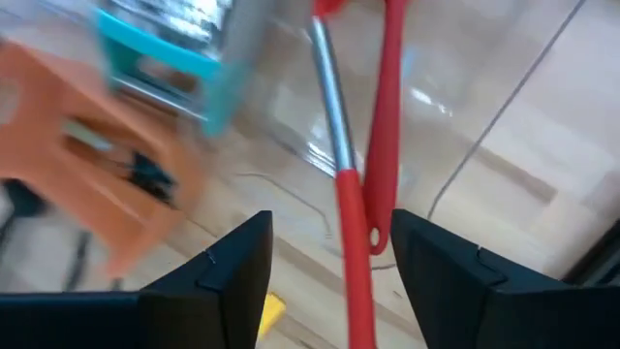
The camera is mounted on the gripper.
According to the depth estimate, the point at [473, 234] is 278 millimeters from the camera.
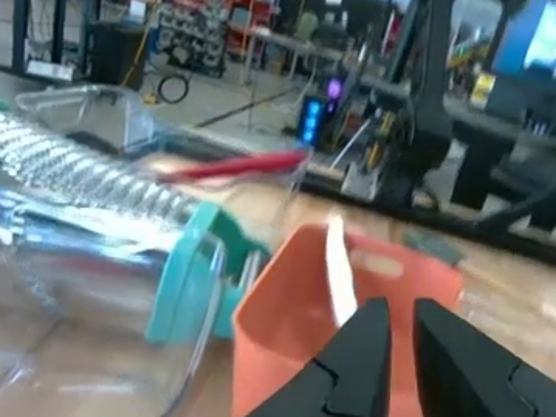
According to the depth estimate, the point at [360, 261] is 404 millimeters from the camera.
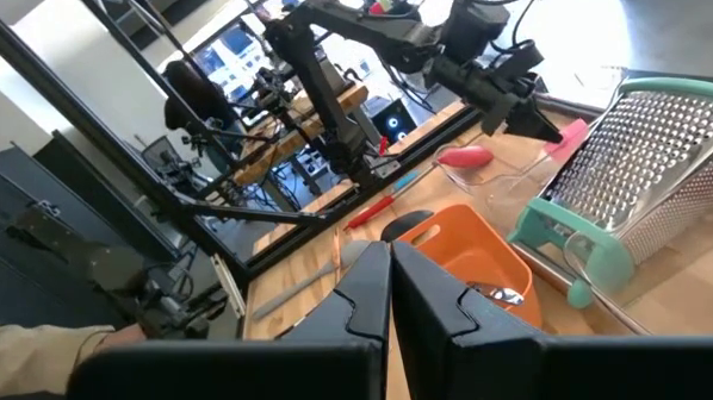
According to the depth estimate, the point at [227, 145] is 2053 millimeters from the camera.
